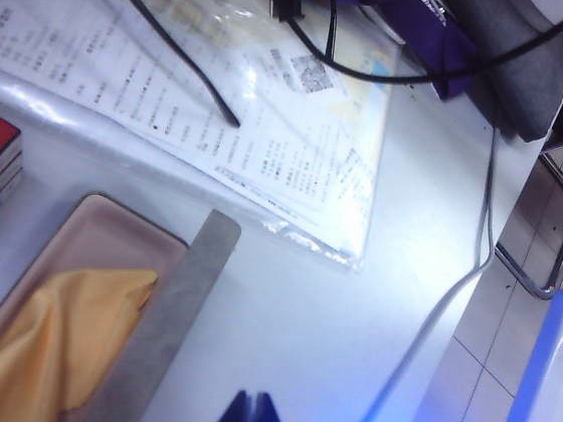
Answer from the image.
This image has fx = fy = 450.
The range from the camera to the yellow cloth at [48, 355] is 0.221 metres.
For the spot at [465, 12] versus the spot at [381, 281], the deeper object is the spot at [465, 12].
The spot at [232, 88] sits 0.310 metres from the camera.
